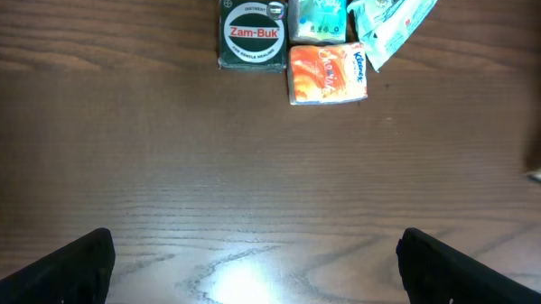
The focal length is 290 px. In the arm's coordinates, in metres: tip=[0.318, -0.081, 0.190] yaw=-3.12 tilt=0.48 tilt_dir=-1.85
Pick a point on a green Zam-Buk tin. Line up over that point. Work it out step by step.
Green Zam-Buk tin: at (253, 18)
Going straight down, the gripper lands at: (222, 175)
Offset right in the image ≈ 0.025 m
Offset up in the image ≈ 0.147 m
Image right, in the arm's axes = (cos(yaw), sin(yaw)) = (cos(-3.12), sin(-3.12)) = (-1.000, -0.022)
Image up, in the arm's axes = (-sin(yaw), cos(yaw)) = (0.022, -1.000)
Move = offset right × image right + offset up × image up = 0.025 × (-1.000, -0.022) + 0.147 × (0.022, -1.000) = (-0.022, -0.148) m
Goal = tip + move = (0.318, -0.081) + (-0.022, -0.148) = (0.296, -0.229) m
Length of the move = √((-0.022)² + (-0.148)²) = 0.150 m
Lined up to begin with (within 0.02 m)? 0.150 ≥ 0.02, so no
